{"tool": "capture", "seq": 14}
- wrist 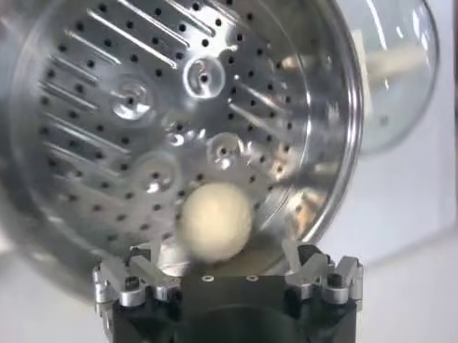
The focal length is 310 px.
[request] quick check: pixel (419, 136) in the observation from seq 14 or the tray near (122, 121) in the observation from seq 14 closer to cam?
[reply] tray near (122, 121) in the observation from seq 14
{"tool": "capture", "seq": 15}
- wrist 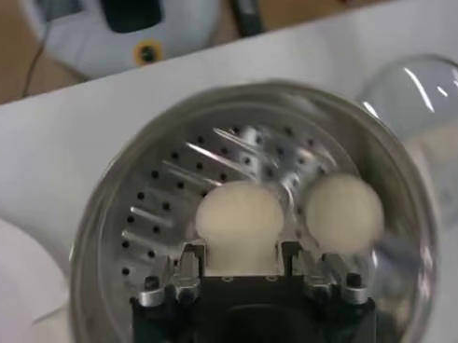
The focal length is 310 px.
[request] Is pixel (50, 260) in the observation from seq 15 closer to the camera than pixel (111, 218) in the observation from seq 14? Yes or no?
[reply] No
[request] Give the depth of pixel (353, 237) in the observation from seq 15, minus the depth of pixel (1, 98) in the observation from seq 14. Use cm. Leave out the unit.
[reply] 7.7
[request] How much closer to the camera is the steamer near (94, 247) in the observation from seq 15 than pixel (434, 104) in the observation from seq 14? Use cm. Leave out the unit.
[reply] 35.0
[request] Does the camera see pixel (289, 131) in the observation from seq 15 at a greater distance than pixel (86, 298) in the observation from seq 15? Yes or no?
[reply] Yes
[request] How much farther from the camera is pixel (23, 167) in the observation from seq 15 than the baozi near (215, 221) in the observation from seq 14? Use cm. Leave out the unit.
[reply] 10.8
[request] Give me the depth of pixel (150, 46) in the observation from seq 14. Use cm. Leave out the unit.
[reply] 27.0
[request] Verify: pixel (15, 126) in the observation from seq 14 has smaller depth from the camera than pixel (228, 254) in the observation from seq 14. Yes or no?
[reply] Yes
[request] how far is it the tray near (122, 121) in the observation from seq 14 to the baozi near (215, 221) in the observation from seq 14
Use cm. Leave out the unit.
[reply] 12.3
